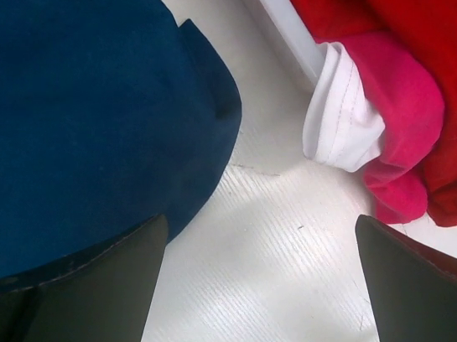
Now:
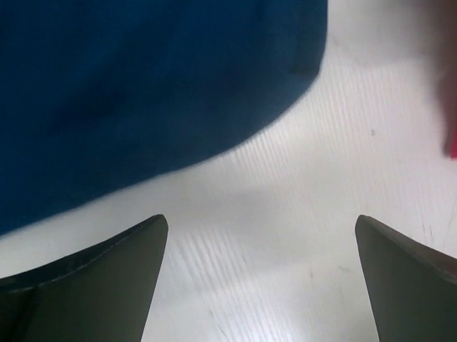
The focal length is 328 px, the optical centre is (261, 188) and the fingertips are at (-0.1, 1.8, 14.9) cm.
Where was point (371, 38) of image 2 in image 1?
[272, 149]
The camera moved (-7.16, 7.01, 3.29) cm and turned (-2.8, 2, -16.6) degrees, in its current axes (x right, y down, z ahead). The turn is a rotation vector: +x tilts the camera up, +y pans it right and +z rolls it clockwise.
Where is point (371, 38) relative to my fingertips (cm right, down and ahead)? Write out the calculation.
Same point in image 1: (272, 149)
Lens distortion: small
Corrected for the turn = (272, 149) rotated by (2.8, -2, 16.6) degrees = (274, 136)
Shift in y = 136 - 38 = 98 px
Pixels from centre = 136 - 188 = -52 px
Depth = (focal length * move down - pixels from centre * move ahead) / shift = (328 * 7.01 - (-52) * 3.29) / 98 = (2299.28 - (-171.08)) / 98 = 2470.36 / 98 = 25.2 cm
Right of the camera ~ 8.5 cm
Down from the camera ~ -11.7 cm
From the fingertips = (right, down, depth) - fingertips = (8.5, -11.7, 25.2) - (-0.1, 1.8, 14.9) = (8.6, -13.5, 10.3) cm
Between the fingers? no
